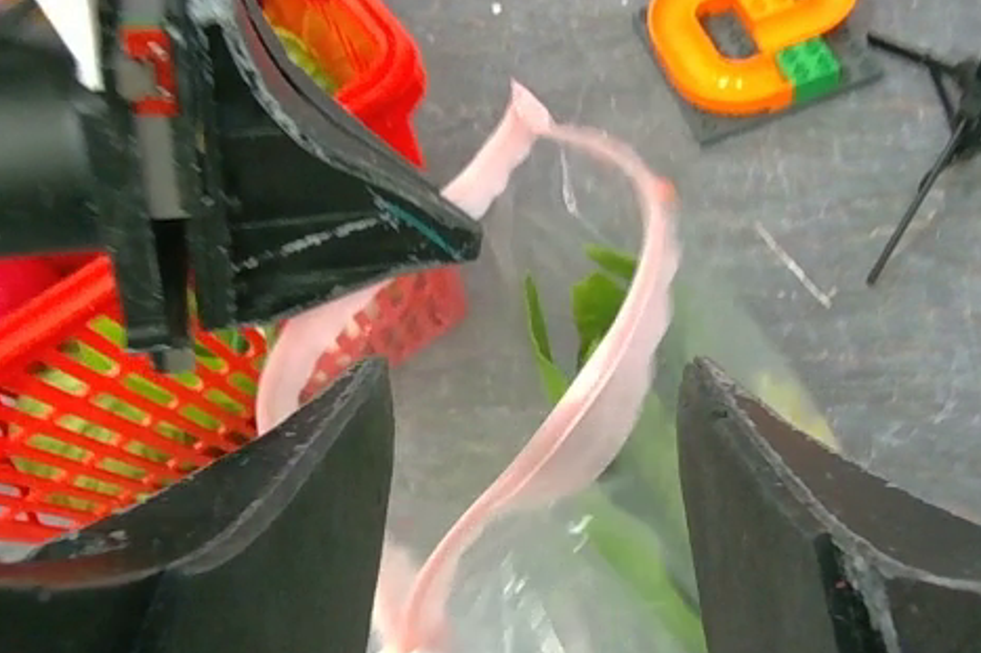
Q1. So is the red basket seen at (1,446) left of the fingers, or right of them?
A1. I'd say left.

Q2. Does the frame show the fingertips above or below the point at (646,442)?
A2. The fingertips appear above the point at (646,442) in the frame.

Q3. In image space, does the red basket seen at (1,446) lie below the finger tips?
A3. Yes.

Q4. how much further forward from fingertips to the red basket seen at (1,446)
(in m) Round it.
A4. Around 0.10 metres to go.

